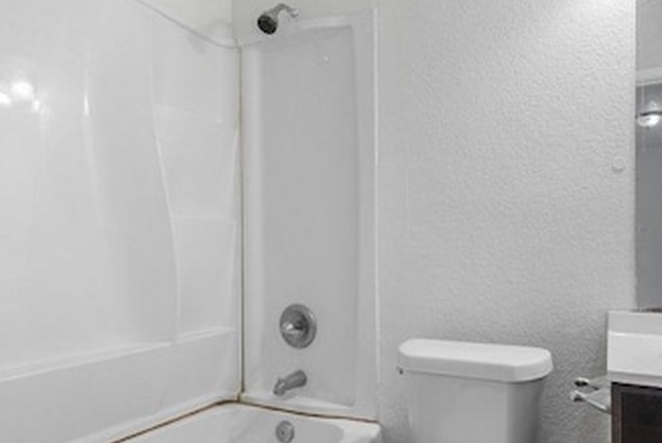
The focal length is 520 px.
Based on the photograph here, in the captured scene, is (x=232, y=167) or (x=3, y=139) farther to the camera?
(x=232, y=167)

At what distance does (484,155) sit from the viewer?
1.66 meters

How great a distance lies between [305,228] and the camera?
2.07 metres

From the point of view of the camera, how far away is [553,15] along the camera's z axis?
5.09 feet

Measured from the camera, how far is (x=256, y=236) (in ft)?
7.19

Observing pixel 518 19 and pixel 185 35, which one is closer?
pixel 518 19

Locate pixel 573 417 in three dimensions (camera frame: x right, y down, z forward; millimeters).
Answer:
(747, 601, 1482)

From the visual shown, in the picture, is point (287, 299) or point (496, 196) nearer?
point (496, 196)

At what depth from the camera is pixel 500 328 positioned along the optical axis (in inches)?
63.3

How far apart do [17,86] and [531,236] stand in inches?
59.8

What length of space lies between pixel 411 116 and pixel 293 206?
23.7 inches

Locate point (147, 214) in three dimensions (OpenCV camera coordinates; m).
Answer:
(-0.60, -0.02, 1.86)

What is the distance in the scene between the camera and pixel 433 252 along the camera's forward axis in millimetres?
1739

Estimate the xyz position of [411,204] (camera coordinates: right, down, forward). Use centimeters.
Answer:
(29, -6, 178)

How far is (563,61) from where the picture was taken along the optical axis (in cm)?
153

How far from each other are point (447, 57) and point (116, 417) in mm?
1571

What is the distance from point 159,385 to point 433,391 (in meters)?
0.96

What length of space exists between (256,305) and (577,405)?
4.19 feet

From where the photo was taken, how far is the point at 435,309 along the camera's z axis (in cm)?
173

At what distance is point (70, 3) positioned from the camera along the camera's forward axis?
1.67 m

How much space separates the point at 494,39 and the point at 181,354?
152cm
